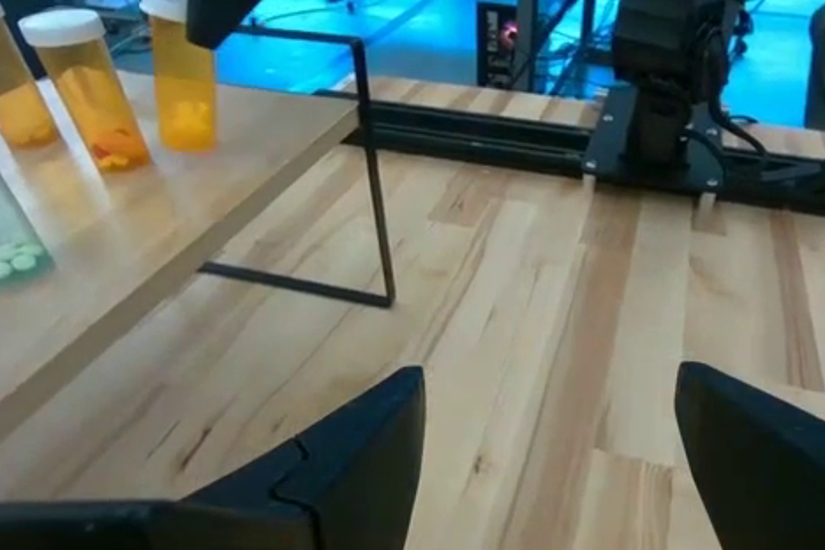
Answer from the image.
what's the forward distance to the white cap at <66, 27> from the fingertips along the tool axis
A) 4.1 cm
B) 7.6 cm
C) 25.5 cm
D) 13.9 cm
D
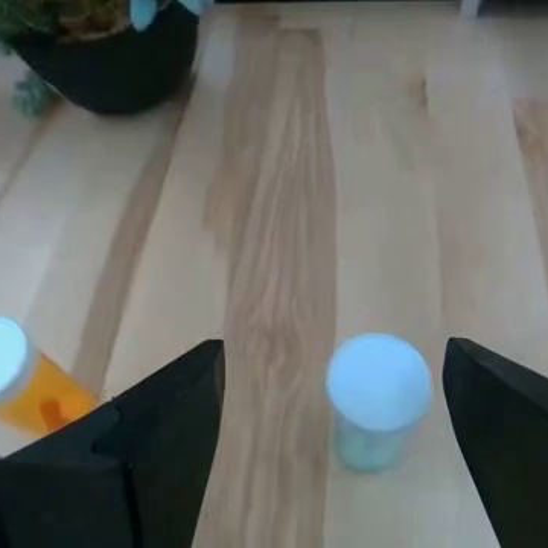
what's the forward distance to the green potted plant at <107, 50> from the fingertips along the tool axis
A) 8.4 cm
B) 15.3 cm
B
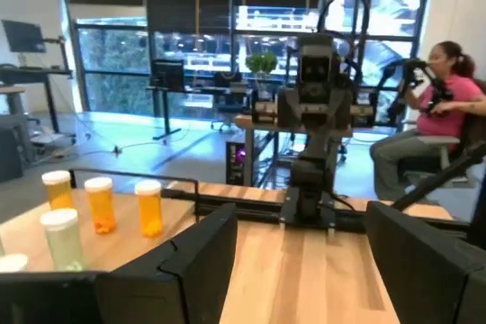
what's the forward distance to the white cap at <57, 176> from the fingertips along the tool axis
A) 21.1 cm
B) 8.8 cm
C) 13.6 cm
A
